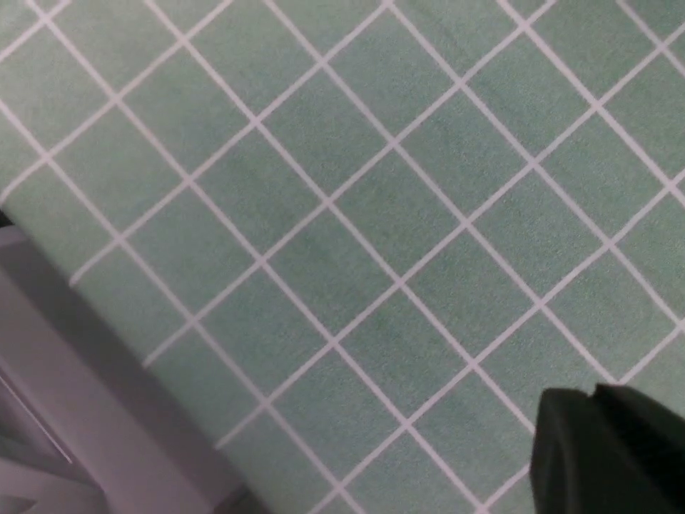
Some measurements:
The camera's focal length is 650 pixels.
What's the depth to the surface at (586, 380)? (in cm)
Answer: 28.2
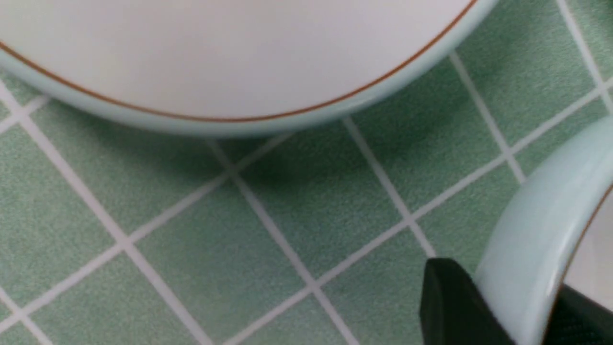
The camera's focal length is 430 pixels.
What's the depth to the surface at (446, 227)? (in cm)
Answer: 14.4
